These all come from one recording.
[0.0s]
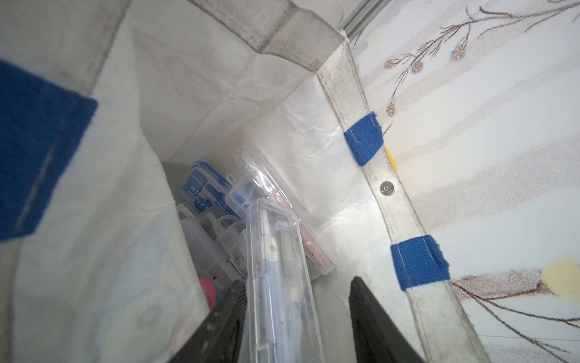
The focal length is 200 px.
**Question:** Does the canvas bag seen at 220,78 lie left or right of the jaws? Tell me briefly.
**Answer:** Left.

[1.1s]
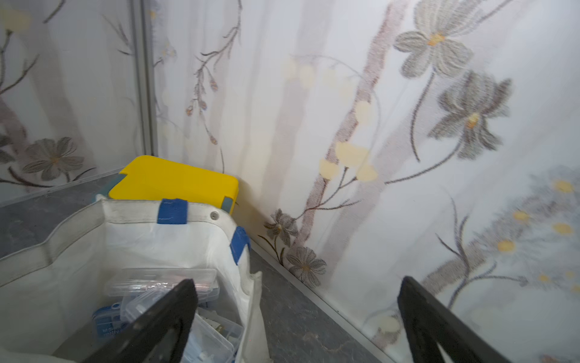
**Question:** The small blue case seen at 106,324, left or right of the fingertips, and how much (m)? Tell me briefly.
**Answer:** Probably 0.265 m left.

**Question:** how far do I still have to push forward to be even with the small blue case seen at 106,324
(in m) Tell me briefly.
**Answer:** 0.105 m from the fingertips.

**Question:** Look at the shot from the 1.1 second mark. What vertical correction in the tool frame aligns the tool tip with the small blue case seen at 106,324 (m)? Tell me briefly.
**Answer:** About 0.212 m down.

